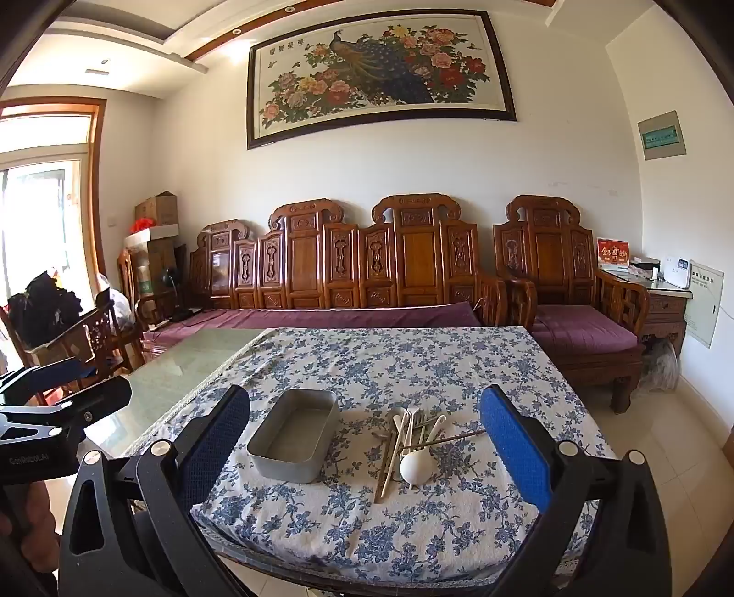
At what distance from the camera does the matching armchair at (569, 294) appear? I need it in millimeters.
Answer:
Approx. 1340 mm
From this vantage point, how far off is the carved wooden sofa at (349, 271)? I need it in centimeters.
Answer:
Approx. 167.2 cm
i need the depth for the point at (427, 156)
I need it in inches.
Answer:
Approx. 57.9 in
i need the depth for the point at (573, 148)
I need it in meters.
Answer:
Approx. 1.192 m
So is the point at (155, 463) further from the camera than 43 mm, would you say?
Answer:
Yes
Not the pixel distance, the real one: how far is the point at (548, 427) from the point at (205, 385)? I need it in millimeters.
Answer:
Approx. 834 mm
